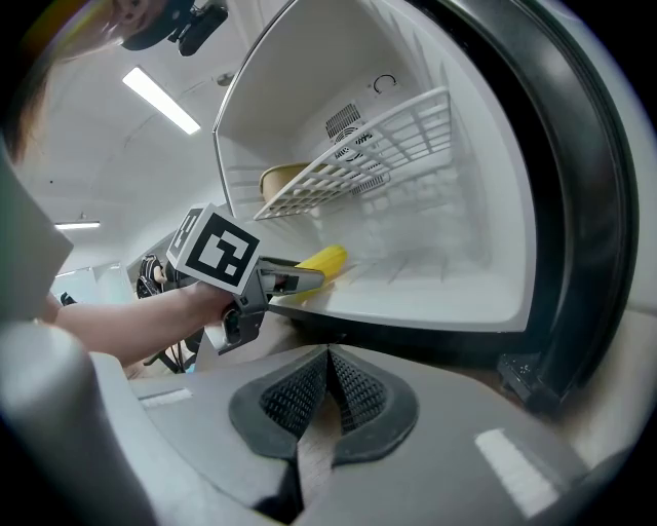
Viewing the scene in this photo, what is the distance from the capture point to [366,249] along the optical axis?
0.353 m

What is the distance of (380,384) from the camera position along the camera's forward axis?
0.062 meters

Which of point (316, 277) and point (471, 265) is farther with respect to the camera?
point (316, 277)

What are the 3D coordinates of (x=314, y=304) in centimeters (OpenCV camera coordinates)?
(-2.1, 6.0, 22.3)

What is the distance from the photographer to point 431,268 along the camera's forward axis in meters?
0.188

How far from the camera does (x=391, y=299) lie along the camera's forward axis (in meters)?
0.162

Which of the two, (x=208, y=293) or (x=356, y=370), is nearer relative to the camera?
(x=356, y=370)

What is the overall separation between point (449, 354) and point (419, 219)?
0.232m

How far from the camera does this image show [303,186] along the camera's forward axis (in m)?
0.223

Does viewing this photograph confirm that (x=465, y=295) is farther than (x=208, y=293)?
No

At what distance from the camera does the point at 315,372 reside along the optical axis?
0.092 m

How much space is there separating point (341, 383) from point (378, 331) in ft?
0.247

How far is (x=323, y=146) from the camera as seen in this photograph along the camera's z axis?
12.81 inches

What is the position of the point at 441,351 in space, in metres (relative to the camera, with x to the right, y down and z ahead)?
(0.102, 0.080, 0.111)

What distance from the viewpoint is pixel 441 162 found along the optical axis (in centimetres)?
20.0

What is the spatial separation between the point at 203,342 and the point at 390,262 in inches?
19.13

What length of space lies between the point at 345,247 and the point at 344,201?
0.367ft

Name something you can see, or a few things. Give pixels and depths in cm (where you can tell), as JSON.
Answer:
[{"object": "corn", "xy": [318, 264], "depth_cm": 25.7}, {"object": "black door seal", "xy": [575, 204]}]
